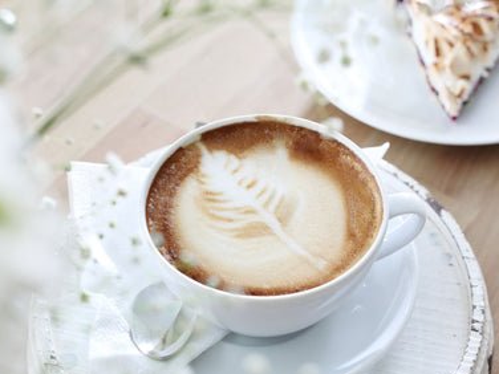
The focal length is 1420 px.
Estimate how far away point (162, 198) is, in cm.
62.7
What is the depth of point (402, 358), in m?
0.629
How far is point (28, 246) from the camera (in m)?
0.371
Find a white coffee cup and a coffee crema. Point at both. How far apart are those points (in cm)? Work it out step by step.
White coffee cup: pixel (284, 304), depth: about 58.0 cm
Coffee crema: pixel (263, 207), depth: about 61.2 cm
Offset across the image: about 4.1 cm
Depth offset = 61.2 - 58.0 = 3.2 cm
Distance = sqrt(offset across the image^2 + depth offset^2) = sqrt(4.1^2 + 3.2^2) = 5.2 cm
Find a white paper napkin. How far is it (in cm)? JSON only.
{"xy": [124, 281], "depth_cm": 63.4}
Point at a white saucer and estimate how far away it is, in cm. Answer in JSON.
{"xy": [284, 354], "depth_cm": 61.6}
